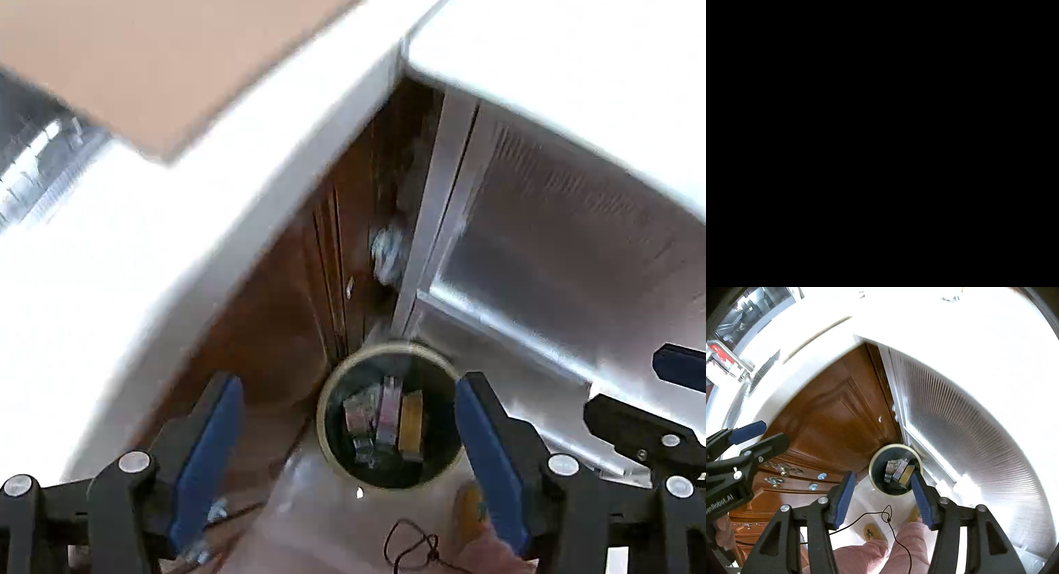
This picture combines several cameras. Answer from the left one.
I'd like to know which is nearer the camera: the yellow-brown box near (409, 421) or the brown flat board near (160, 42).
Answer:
Looks like the brown flat board.
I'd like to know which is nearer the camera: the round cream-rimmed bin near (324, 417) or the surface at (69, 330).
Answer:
Looks like the surface at (69, 330).
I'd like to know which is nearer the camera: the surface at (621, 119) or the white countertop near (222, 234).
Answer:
Looks like the white countertop near (222, 234).
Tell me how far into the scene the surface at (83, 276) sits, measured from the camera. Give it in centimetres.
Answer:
Looks like 13.7 centimetres.
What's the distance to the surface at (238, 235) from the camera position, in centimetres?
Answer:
It's about 15.7 centimetres away.
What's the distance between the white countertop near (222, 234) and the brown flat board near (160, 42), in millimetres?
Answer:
The distance is about 132 millimetres.
